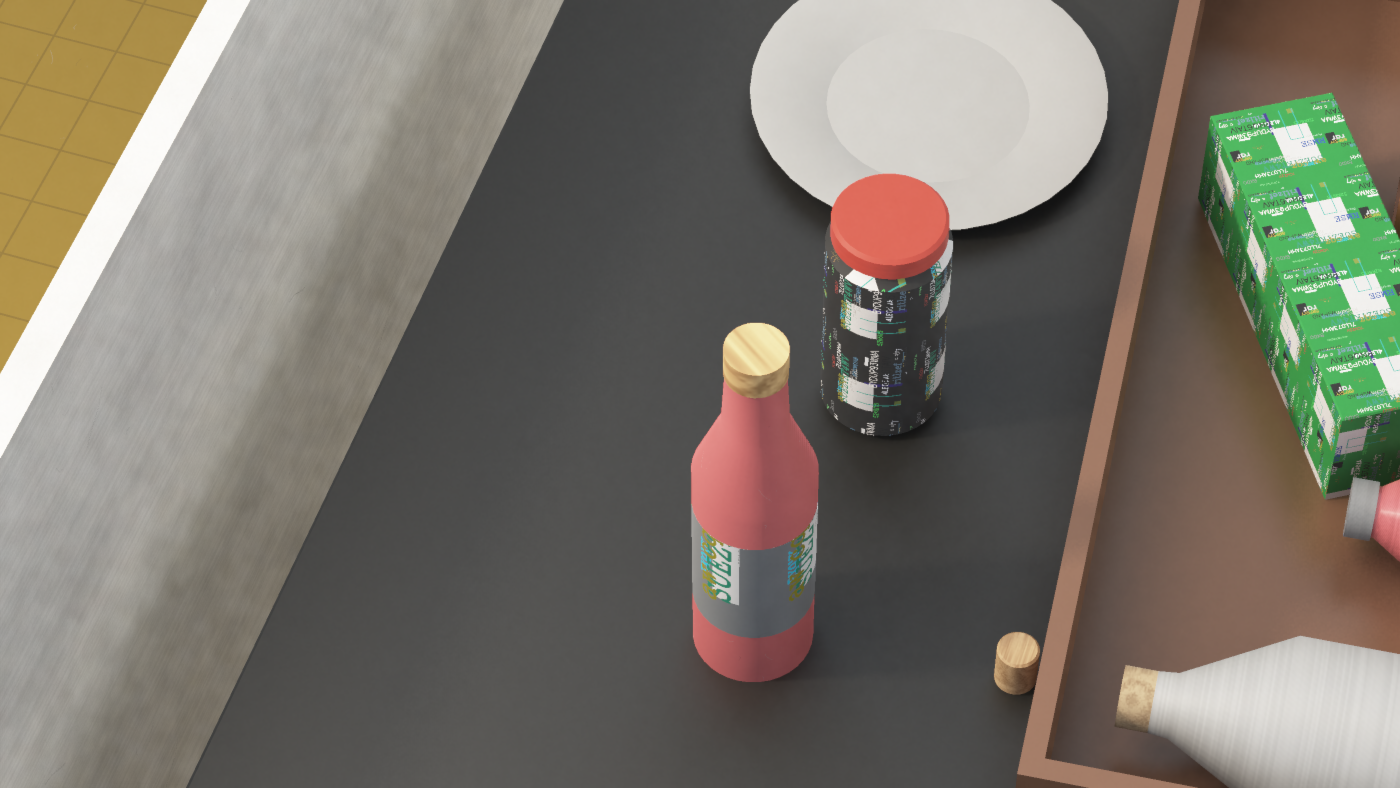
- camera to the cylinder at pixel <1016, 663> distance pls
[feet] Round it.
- 6 feet
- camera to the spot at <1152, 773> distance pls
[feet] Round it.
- 6 feet
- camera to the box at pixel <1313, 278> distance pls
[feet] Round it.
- 6 feet
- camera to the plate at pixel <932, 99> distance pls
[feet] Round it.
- 7 feet
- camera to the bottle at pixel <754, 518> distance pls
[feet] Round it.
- 6 feet
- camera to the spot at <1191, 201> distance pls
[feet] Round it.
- 7 feet
